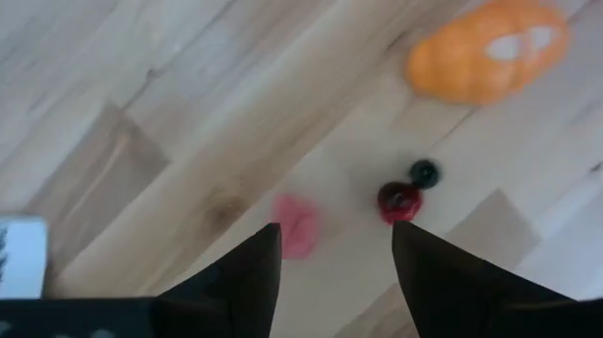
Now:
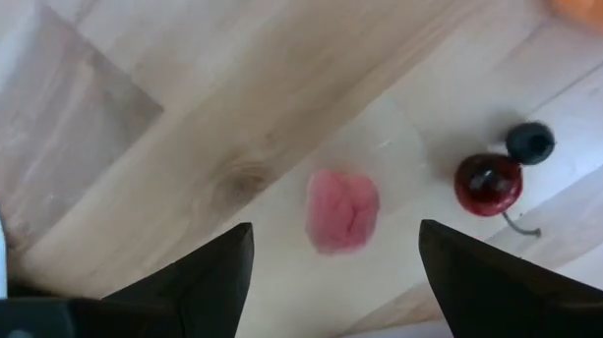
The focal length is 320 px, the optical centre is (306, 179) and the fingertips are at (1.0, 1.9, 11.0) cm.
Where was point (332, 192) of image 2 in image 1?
[290, 216]
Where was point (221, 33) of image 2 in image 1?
[217, 105]
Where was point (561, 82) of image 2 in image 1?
[437, 133]
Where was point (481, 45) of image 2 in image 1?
[377, 112]
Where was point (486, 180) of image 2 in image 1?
[397, 200]
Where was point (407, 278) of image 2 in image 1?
[362, 296]
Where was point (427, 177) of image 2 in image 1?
[358, 203]
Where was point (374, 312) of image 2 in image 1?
[340, 333]
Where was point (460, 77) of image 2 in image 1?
[367, 132]
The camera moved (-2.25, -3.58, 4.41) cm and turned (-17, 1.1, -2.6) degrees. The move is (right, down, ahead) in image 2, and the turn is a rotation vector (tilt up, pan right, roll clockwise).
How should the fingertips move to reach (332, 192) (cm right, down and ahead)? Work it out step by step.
In image 1: (290, 216)
Lens distortion: small
With the camera's turn undone = (290, 216) rotated by (17, -1.1, 2.6) degrees = (284, 119)
Shift in y = 119 − 192 = -73 px
Pixels from centre = 119 − 179 = -60 px
Depth = (focal length × move down − pixels from centre × move ahead) ÷ shift = (320 × (-3.58) − (-60) × 4.41) ÷ (-73) = (-1145.6 − (-264.6)) ÷ (-73) = -881 ÷ (-73) = 12.1 cm
Right of the camera = (x − centre x) × depth ÷ focal length = (332 − 306) × 12.1 ÷ 320 = 1.0 cm
Down from the camera = (y − centre y) × depth ÷ focal length = (192 − 179) × 12.1 ÷ 320 = 0.5 cm
From the fingertips = (right, down, depth) − fingertips = (1.0, 0.5, 12.1) − (1.0, 1.9, 11.0) = (0.0, -1.4, 1.1) cm
If I closed now, would that point be between the fingertips? no
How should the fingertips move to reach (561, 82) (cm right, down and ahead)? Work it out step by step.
In image 1: (437, 133)
Lens distortion: small
With the camera's turn undone = (437, 133) rotated by (17, -1.1, 2.6) degrees = (446, 36)
Shift in x = 446 − 561 = -115 px
Pixels from centre = 446 − 306 = 140 px
Depth = (focal length × move right − pixels from centre × move ahead) ÷ shift = (320 × (-2.25) − 140 × 4.41) ÷ (-115) = (-720 − 617.4) ÷ (-115) = -1337.4 ÷ (-115) = 11.6 cm
Right of the camera ≈ 9.4 cm
Down from the camera ≈ -3.6 cm
From the fingertips = (right, down, depth) − fingertips = (9.4, -3.6, 11.6) − (1.0, 1.9, 11.0) = (8.4, -5.5, 0.6) cm
If I closed now, would that point be between the fingertips? no
